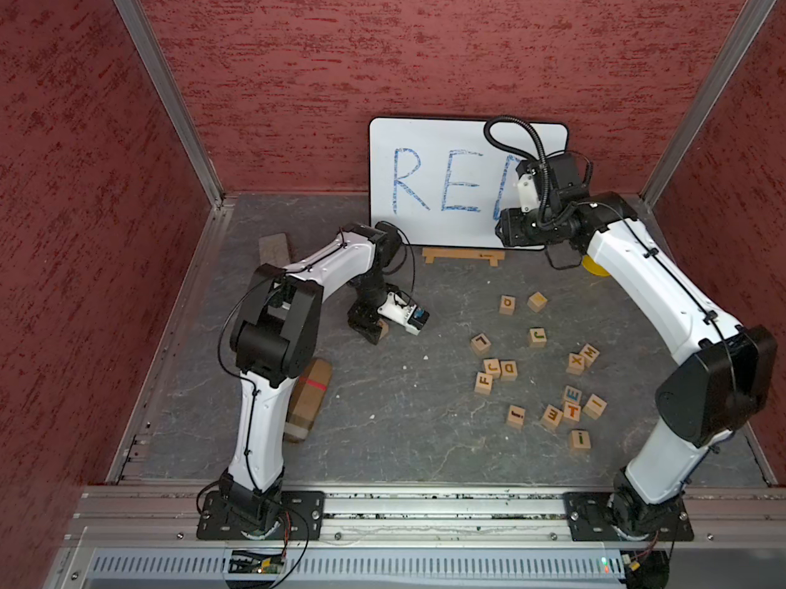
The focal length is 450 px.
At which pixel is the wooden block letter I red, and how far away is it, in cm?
(516, 416), 84.0 cm
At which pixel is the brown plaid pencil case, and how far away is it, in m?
(304, 408), 0.842 m
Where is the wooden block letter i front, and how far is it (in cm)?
(579, 438), 81.4 cm
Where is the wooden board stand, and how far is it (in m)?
(431, 253), 1.060 m
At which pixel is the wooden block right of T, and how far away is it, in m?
(594, 406), 0.850 m
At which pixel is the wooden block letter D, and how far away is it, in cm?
(508, 370), 89.6 cm
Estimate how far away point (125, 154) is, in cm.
88.3
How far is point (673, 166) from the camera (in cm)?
115.8
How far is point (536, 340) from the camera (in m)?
0.943
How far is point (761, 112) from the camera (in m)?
0.882
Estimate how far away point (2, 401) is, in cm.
62.0
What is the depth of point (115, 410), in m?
0.861
